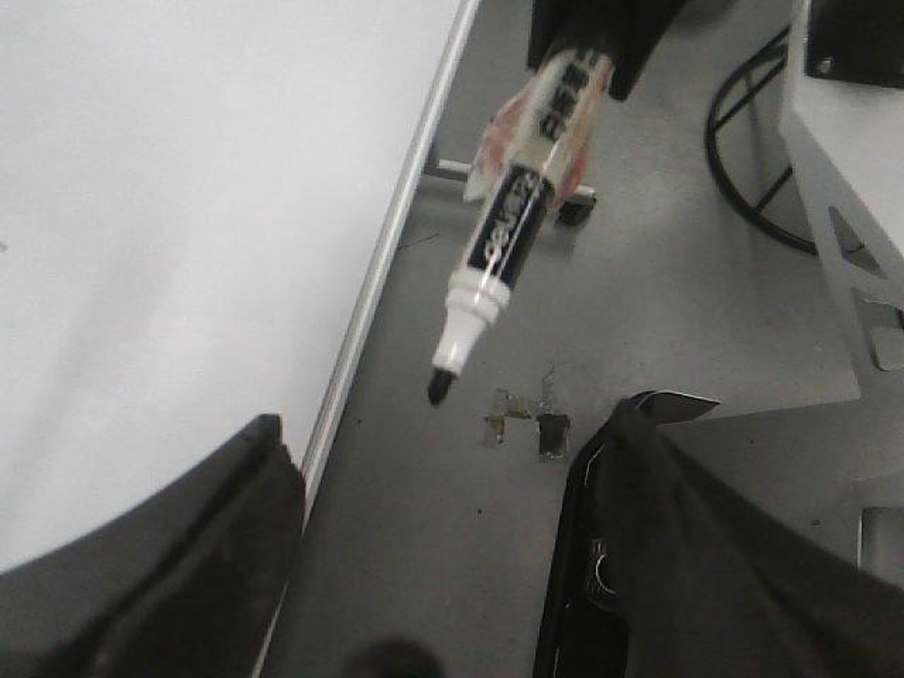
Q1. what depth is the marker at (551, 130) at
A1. approx. 17.1 centimetres

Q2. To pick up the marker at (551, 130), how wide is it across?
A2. approx. 1.4 centimetres

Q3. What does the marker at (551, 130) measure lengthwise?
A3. approx. 9.5 centimetres

